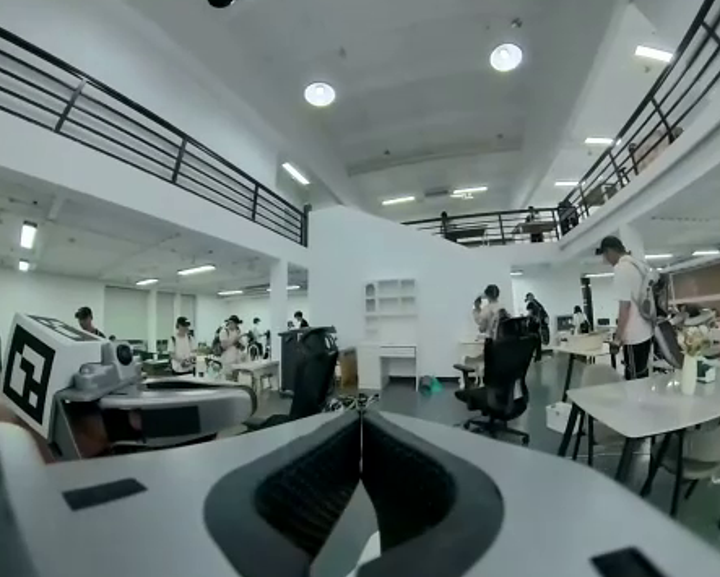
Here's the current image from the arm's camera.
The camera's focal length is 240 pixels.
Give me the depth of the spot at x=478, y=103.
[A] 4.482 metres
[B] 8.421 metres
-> [A]
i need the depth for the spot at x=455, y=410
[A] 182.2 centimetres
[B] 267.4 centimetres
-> [B]
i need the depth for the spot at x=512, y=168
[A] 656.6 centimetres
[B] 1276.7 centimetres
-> [A]
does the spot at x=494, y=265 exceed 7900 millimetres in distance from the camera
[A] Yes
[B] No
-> [B]
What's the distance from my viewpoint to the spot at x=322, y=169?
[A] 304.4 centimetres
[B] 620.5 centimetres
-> [B]
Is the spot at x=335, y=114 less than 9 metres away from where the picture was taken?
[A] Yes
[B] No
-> [A]
